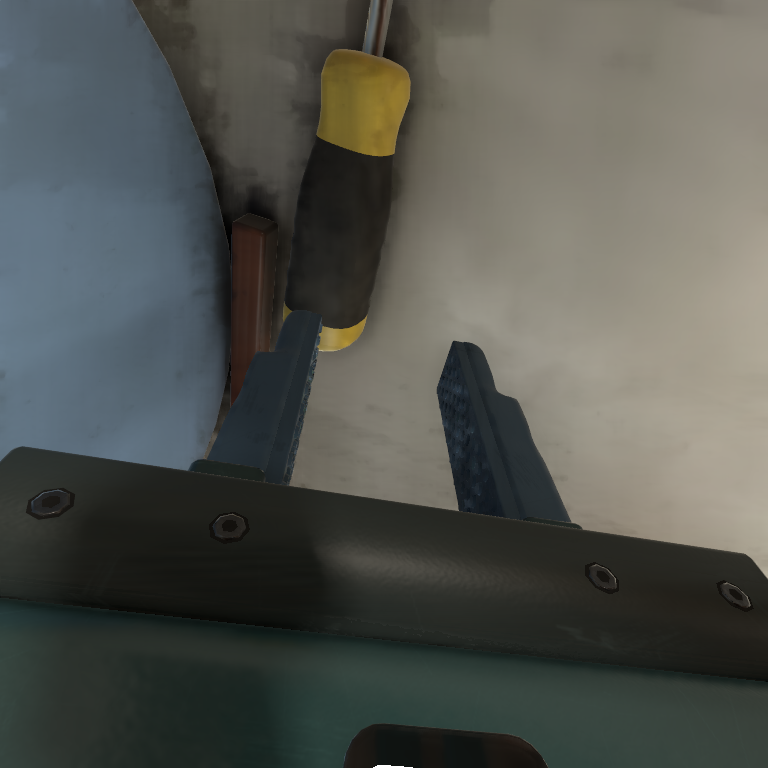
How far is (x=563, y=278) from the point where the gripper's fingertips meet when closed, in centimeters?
7.6

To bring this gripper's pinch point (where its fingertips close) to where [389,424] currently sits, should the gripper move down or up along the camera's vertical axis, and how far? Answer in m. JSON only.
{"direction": "down", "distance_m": 0.031}

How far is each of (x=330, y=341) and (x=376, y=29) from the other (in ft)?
0.326

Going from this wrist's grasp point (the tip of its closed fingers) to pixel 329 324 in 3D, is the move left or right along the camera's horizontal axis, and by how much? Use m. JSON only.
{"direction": "left", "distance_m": 0.020}

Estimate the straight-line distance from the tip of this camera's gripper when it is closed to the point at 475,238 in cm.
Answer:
6.0

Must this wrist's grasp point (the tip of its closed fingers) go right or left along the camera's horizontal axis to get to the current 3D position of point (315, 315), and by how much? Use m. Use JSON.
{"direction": "left", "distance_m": 0.020}

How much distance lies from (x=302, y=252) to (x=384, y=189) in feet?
0.117

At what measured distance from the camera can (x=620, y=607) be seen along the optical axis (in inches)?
2.38

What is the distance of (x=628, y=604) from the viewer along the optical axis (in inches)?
2.41

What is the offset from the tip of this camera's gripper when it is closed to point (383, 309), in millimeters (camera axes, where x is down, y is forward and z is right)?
(-22, 50, 0)

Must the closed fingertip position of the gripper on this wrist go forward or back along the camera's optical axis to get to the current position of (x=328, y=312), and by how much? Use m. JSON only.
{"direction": "forward", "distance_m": 0.021}

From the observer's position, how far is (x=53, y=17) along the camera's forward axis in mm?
104

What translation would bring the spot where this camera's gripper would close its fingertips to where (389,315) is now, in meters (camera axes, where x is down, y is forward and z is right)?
(-0.020, 0.051, 0.003)

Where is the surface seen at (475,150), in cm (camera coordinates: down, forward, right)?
(-7.8, 15.6, 3.1)

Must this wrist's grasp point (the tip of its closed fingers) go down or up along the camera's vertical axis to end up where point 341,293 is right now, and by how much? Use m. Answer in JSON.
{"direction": "up", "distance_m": 0.023}

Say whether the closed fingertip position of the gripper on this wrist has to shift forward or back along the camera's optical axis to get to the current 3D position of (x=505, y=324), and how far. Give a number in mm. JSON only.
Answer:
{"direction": "forward", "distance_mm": 38}

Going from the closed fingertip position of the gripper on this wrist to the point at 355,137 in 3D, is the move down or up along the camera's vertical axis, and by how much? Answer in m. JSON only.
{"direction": "up", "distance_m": 0.065}

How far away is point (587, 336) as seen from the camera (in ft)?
0.601

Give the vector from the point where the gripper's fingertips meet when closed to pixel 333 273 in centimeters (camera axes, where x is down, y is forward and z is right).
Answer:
(-2.9, 1.1, -1.7)

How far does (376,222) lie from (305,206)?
2.4cm
